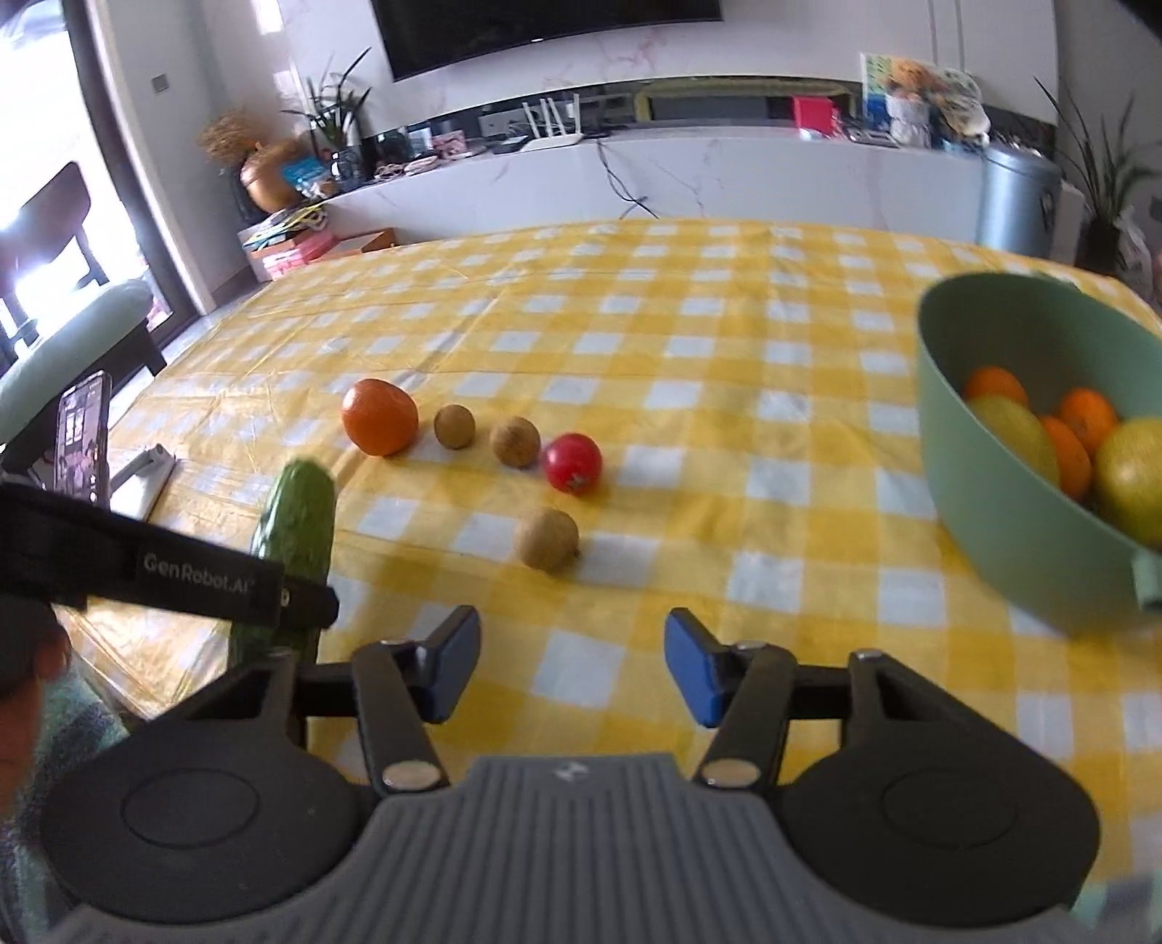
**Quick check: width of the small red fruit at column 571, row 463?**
about 2.8 cm

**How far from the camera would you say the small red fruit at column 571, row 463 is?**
about 25.1 cm

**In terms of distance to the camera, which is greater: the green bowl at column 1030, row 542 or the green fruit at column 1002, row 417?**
the green fruit

